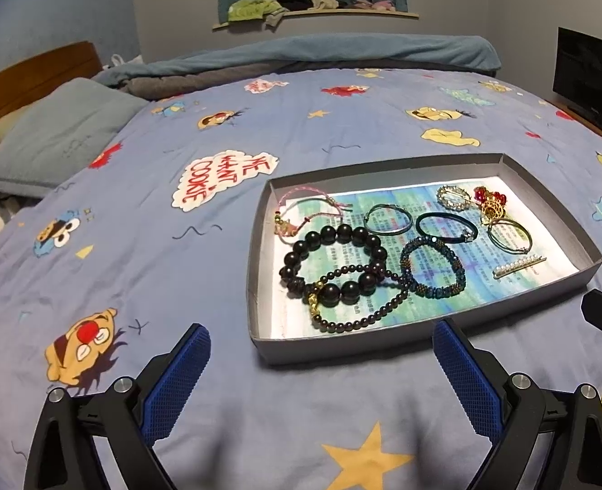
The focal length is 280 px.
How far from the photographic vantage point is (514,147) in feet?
1.145

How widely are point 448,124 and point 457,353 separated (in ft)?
1.603

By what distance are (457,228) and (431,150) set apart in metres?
0.172

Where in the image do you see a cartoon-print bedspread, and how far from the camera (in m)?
[277,118], 0.531 m

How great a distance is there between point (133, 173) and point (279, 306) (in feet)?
1.347

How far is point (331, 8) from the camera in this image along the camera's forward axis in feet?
5.313

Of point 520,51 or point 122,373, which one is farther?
point 520,51

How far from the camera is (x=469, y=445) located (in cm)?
10.9

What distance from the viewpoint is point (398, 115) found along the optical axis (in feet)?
1.569

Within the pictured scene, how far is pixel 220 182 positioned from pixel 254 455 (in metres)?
0.321

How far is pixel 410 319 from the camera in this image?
17.9cm

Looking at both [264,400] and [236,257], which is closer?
[264,400]

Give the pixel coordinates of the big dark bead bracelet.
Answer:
(333, 259)

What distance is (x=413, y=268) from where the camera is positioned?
0.699ft

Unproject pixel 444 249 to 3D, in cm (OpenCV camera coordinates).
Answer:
(12.4, 0.4, 22.0)

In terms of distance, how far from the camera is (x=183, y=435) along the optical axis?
0.446 feet

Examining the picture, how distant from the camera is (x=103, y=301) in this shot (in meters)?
0.234

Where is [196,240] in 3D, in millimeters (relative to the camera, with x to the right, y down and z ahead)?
(-110, -5, 281)
